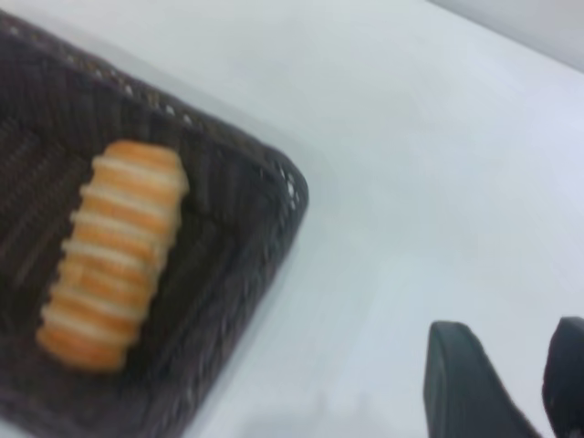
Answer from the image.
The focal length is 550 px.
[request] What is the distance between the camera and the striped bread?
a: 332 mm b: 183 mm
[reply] a: 332 mm
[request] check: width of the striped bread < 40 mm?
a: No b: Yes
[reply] a: No
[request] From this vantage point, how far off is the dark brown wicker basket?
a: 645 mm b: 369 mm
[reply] b: 369 mm
